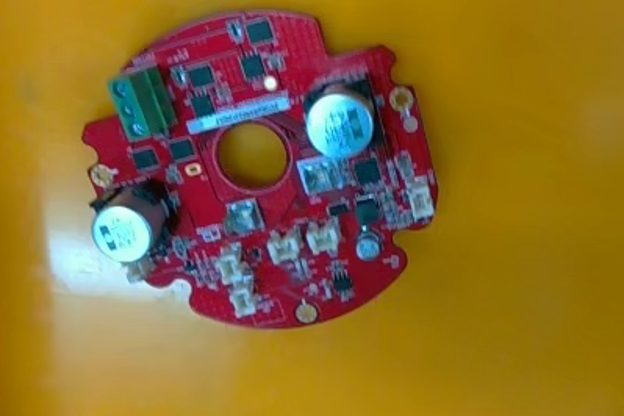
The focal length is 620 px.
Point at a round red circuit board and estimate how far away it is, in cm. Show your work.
Position in the image: (258, 168)
Edge pixels: (95, 187), (428, 151)
Apparent span = √((428 − 95)² + (187 − 151)²) = 335 px
Actual span ≈ 9.1 cm
Depth = focal length × actual span / apparent span = 620 × 9.1 / 335 = 16.8 cm
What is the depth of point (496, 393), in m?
0.221
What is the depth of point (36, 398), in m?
0.222
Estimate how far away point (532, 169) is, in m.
0.176
